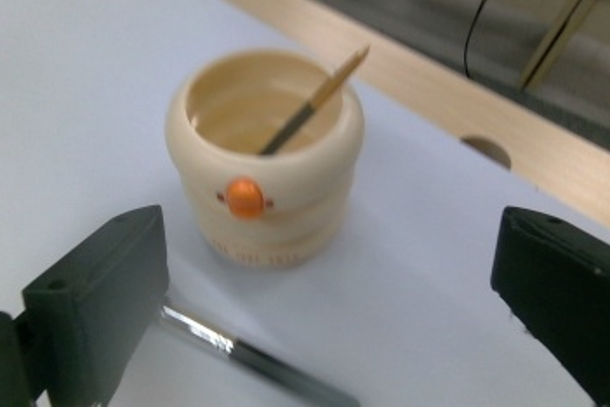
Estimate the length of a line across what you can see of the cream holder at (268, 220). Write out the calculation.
Actual size ≈ 12.2 cm
Edge pixels: (232, 257), (283, 53)
Size in pixels = √((283 - 232)² + (257 - 53)²) = 210 px
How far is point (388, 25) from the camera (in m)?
1.588
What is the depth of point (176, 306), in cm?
22.8
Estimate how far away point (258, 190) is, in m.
0.167
